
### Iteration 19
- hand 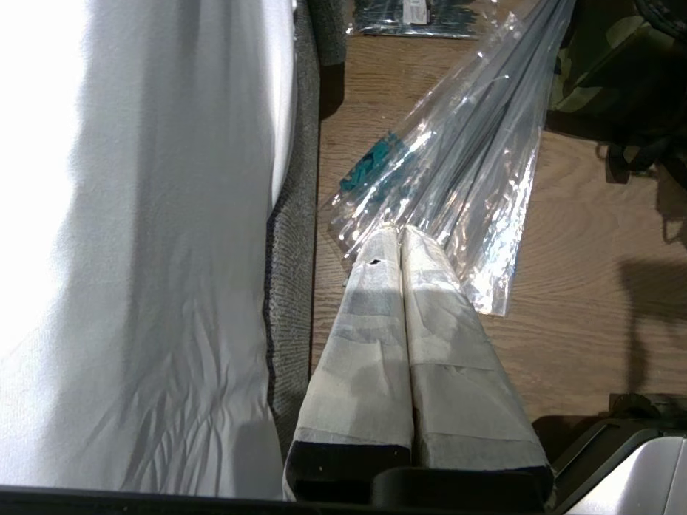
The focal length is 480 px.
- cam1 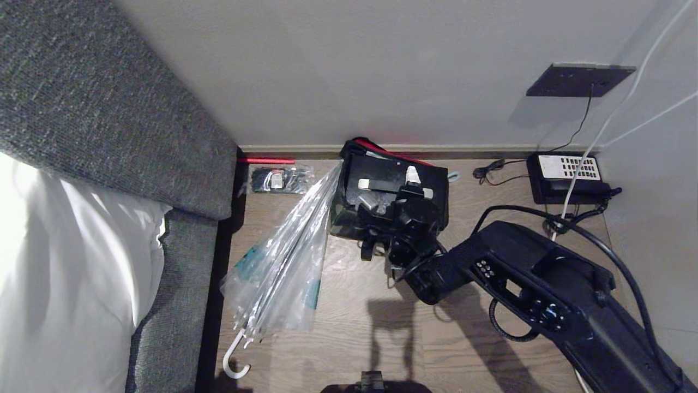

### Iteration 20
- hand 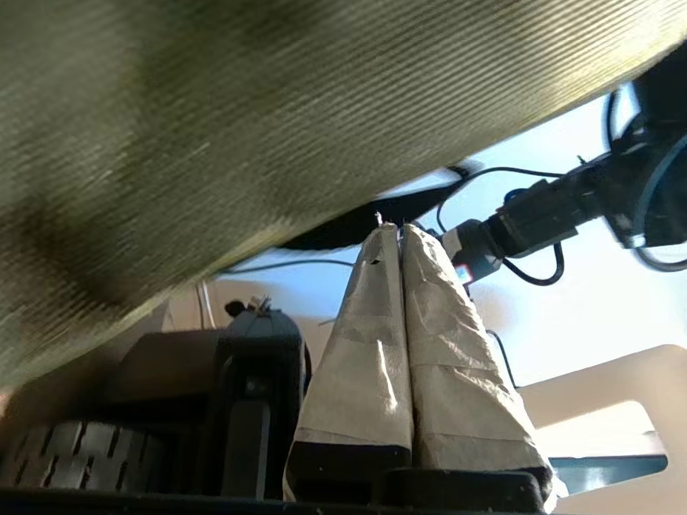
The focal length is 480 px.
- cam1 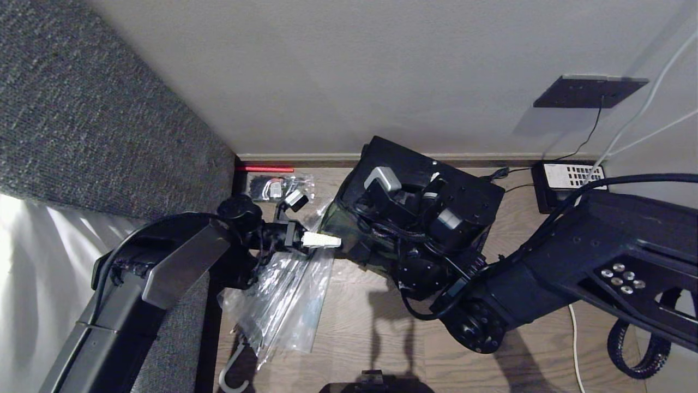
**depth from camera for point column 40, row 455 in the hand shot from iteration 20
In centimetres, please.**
35.5 cm

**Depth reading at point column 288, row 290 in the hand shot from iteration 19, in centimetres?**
39.5 cm

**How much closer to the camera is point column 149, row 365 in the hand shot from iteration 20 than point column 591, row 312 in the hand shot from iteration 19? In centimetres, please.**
15.9 cm

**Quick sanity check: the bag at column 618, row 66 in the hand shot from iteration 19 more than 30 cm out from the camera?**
yes

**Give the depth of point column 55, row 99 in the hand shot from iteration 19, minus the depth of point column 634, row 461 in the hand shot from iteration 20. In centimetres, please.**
-24.5 cm

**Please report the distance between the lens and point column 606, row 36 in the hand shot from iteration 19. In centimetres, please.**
56.4 cm

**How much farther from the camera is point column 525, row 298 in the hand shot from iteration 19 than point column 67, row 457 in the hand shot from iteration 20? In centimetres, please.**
31.5 cm

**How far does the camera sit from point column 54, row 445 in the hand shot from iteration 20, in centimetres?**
35.9 cm

